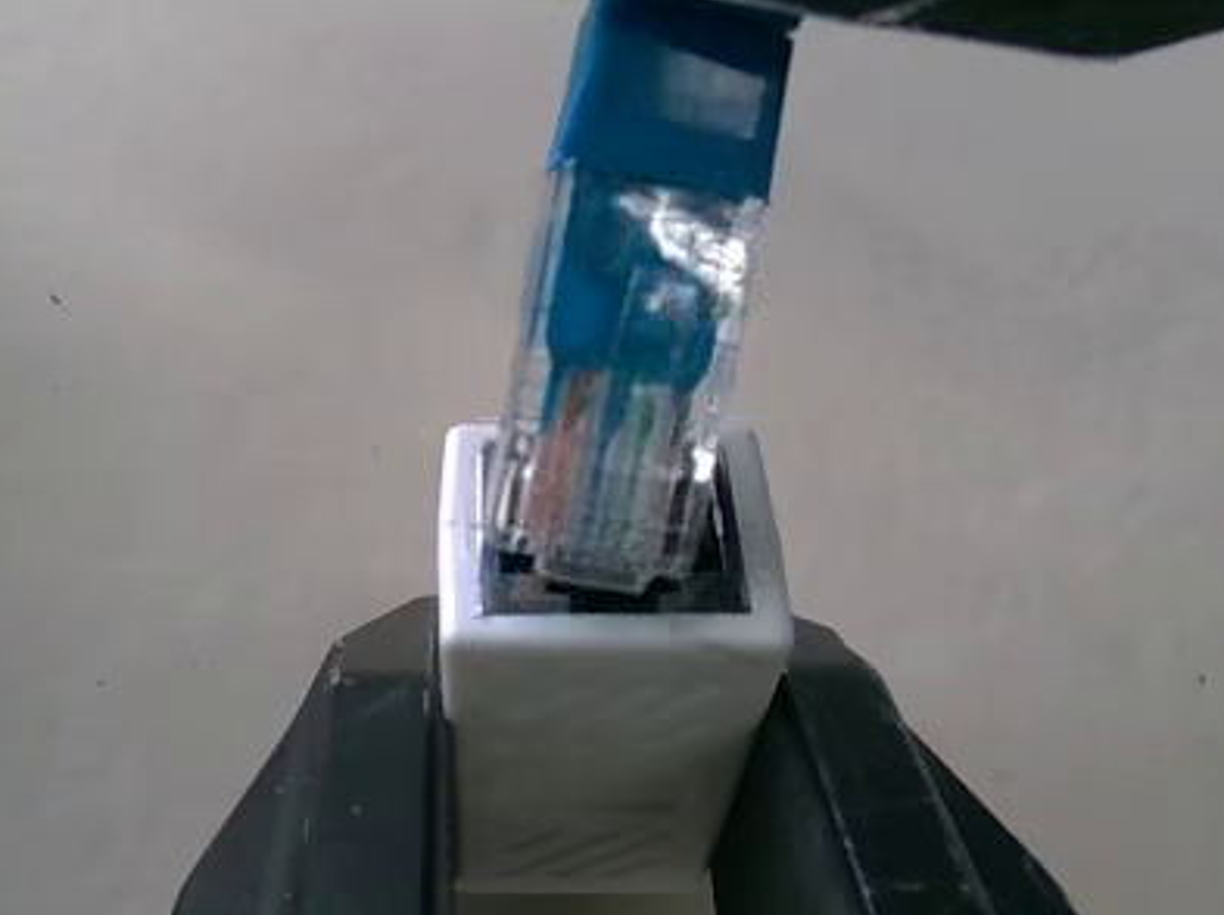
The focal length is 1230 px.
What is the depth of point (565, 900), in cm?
9.6
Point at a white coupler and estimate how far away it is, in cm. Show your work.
Pixel: (608, 701)
Edge pixels: (440, 658), (789, 658)
Size in pixels = 789 - 440 = 349 px
Physical size: about 2.1 cm
Distance from the camera = focal length * physical size / size in pixels = 1230 * 2.1 / 349 = 7.4 cm
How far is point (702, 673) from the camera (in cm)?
7.5
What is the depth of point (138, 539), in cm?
11.2
